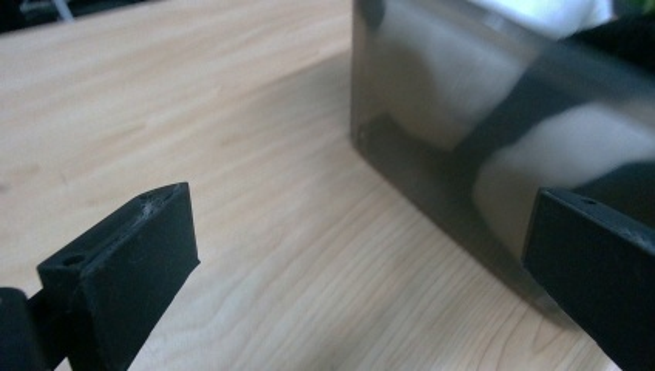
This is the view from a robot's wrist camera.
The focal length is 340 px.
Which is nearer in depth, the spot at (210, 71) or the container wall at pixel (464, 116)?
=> The container wall at pixel (464, 116) is in front.
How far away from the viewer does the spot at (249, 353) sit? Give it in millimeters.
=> I'd say 161 mm.
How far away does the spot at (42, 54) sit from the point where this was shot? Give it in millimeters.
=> I'd estimate 303 mm.
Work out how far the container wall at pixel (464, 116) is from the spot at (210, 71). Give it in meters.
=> It comes to 0.233 m.
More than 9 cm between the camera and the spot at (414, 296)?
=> yes
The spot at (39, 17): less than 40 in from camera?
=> no
